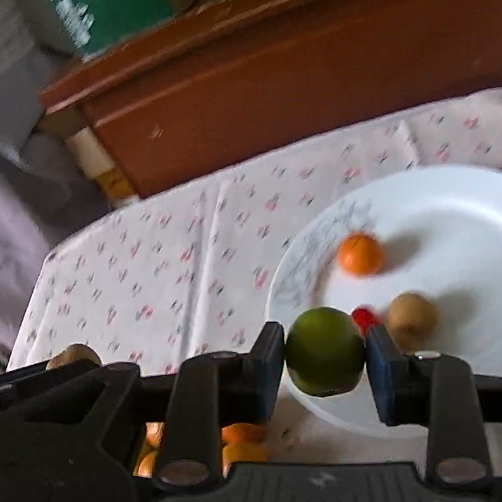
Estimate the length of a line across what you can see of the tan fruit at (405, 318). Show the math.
True span: about 2.9 cm
Edge pixels: (388, 309), (432, 333)
Span in pixels = sqrt((432 - 388)^2 + (333 - 309)^2) = 50 px
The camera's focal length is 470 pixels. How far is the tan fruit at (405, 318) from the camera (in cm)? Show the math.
Distance = focal length * true span / span in pixels = 470 * 2.9 / 50 = 27.3 cm
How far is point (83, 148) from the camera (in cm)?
60.7
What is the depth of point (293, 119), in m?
0.443
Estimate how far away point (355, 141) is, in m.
0.429
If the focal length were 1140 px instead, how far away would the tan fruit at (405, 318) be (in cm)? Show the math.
Distance = focal length * true span / span in pixels = 1140 * 2.9 / 50 = 66.1 cm
